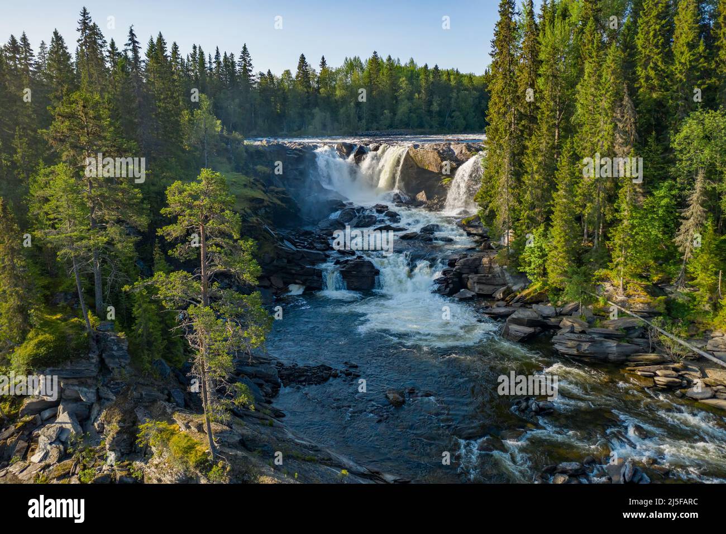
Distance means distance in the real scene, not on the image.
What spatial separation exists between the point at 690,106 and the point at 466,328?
25.2m

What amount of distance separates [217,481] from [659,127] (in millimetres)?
41791

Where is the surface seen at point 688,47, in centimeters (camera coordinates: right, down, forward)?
(2587, -1747, 3372)

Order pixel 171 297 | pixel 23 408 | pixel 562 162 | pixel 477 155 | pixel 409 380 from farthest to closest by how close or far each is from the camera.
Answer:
pixel 477 155 > pixel 562 162 > pixel 409 380 > pixel 23 408 > pixel 171 297

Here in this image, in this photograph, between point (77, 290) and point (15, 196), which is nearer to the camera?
point (77, 290)

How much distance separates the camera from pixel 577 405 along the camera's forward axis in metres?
24.3

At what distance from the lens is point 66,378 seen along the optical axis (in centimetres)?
1844

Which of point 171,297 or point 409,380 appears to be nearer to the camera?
point 171,297

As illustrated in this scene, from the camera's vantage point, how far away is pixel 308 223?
61.5 metres

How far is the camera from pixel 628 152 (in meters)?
32.5

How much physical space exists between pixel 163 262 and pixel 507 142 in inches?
1268

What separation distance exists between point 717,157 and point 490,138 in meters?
19.6

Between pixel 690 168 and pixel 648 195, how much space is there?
3.07 meters

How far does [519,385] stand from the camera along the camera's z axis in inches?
1054

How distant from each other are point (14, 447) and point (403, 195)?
57362 millimetres

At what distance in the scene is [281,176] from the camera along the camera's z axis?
69062 millimetres

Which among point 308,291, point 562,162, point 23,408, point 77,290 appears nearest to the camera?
point 23,408

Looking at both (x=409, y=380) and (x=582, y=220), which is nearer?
(x=409, y=380)

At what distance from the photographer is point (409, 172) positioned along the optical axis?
6744cm

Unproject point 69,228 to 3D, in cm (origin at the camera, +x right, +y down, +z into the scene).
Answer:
(-1448, -191, 2092)

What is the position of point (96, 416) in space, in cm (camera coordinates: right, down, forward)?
(-1108, 621, 1762)

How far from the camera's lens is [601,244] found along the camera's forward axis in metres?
34.7

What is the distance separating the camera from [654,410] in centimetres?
2370
